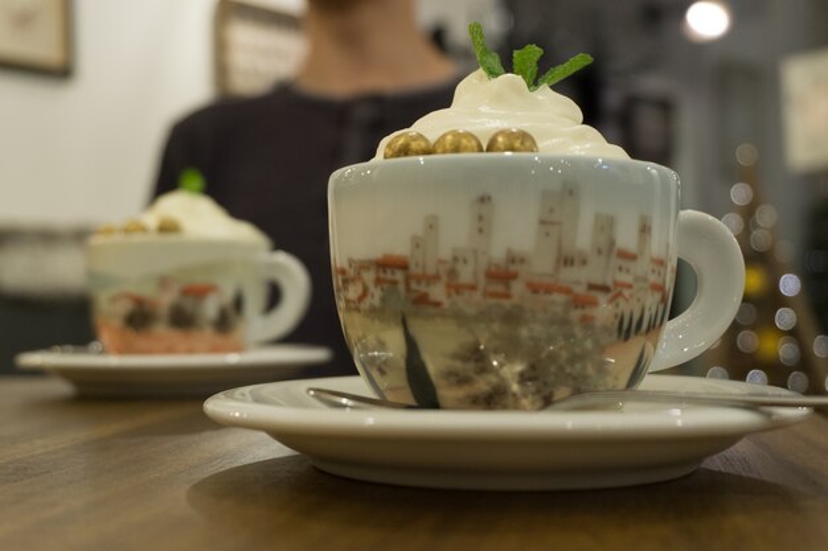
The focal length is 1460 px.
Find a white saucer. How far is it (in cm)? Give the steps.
Pixel: (500, 439)
Endpoints: (204, 407), (802, 418)
Span in pixels = √((802 − 204)² + (418 − 407)²) = 598 px
True span ≈ 14.5 cm
Distance = focal length × true span ÷ span in pixels = 1460 × 14.5 ÷ 598 = 35.4 cm
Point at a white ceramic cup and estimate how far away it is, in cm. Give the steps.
Pixel: (523, 276)
Endpoints: (336, 272), (741, 276)
Span in pixels = √((741 − 336)² + (276 − 272)²) = 405 px
True span ≈ 11.3 cm
Distance = focal length × true span ÷ span in pixels = 1460 × 11.3 ÷ 405 = 40.7 cm
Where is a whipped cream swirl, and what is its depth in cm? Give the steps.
Pixel: (515, 112)
Endpoints: (382, 139), (626, 152)
Span in pixels = √((626 − 382)² + (152 − 139)²) = 244 px
True span ≈ 7.4 cm
Distance = focal length × true span ÷ span in pixels = 1460 × 7.4 ÷ 244 = 44.3 cm
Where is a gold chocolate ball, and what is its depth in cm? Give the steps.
Pixel: (511, 142)
Endpoints: (486, 144), (535, 142)
Span in pixels = √((535 − 486)² + (144 − 142)²) = 49 px
True span ≈ 1.4 cm
Distance = focal length × true span ÷ span in pixels = 1460 × 1.4 ÷ 49 = 41.7 cm
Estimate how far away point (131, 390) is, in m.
0.62
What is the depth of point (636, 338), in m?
0.42
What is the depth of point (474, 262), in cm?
40.2
